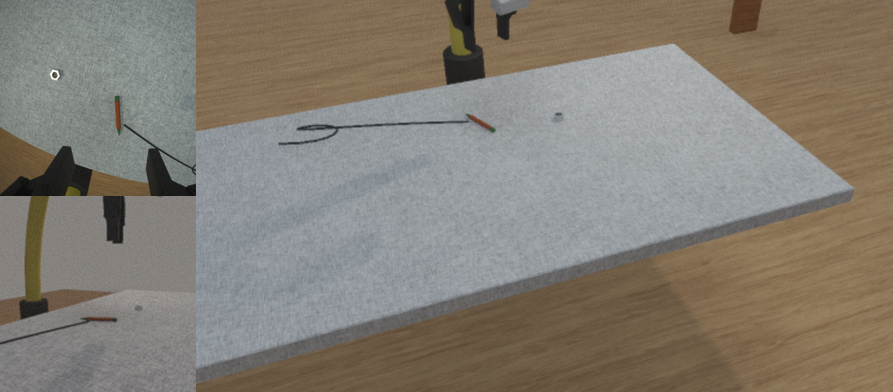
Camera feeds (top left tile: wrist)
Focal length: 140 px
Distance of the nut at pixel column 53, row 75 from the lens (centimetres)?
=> About 28.0 centimetres from the camera.
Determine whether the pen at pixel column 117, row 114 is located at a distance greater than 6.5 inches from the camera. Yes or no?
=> yes
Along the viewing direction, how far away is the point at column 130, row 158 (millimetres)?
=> Roughly 318 millimetres from the viewpoint.
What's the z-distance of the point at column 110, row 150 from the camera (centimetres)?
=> Looks like 31.9 centimetres.
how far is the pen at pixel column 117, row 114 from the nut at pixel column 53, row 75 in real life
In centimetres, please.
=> That's roughly 15.0 centimetres.
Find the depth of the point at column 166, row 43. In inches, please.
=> 9.0 inches, roughly.
